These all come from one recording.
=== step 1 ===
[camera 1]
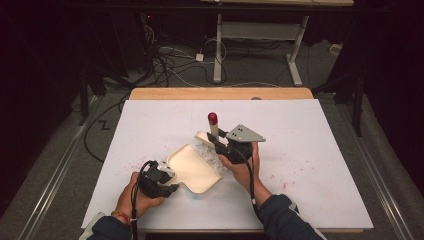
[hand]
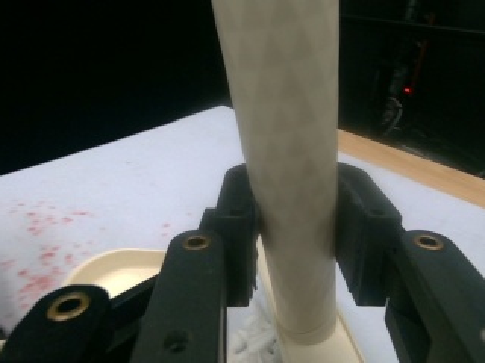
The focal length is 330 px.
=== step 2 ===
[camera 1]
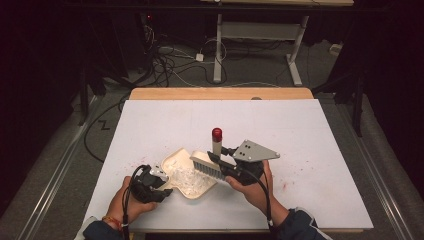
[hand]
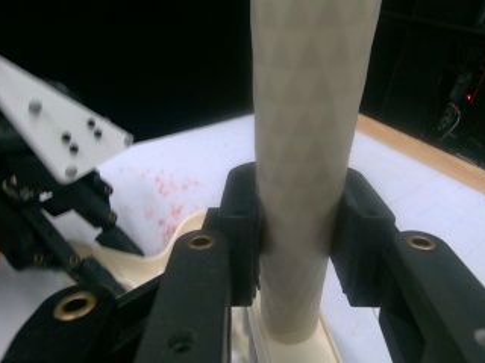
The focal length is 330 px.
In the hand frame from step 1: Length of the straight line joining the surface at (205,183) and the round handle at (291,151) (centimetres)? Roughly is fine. Close to 28cm.
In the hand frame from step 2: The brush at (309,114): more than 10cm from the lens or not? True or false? false
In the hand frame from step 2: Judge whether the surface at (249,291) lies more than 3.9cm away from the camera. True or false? true
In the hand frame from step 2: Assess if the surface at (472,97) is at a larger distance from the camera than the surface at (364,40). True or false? true
